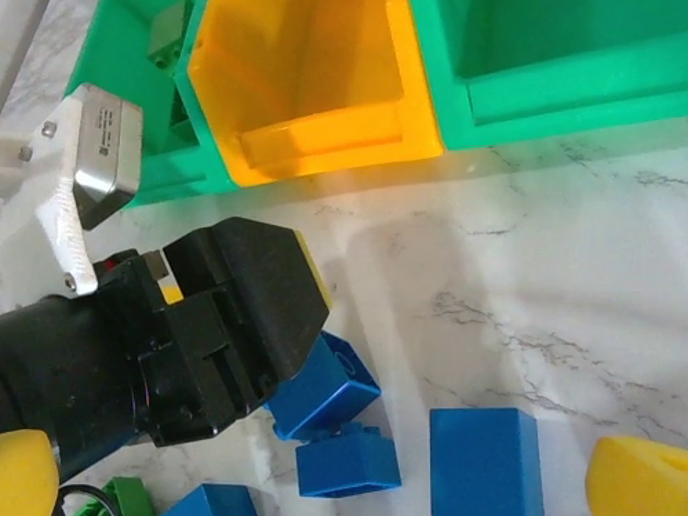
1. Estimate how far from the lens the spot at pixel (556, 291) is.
8.9 inches
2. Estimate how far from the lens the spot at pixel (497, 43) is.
10.9 inches
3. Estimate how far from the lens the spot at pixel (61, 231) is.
6.7 inches
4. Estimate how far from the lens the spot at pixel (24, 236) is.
7.0 inches
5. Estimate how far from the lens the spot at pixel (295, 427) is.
8.9 inches
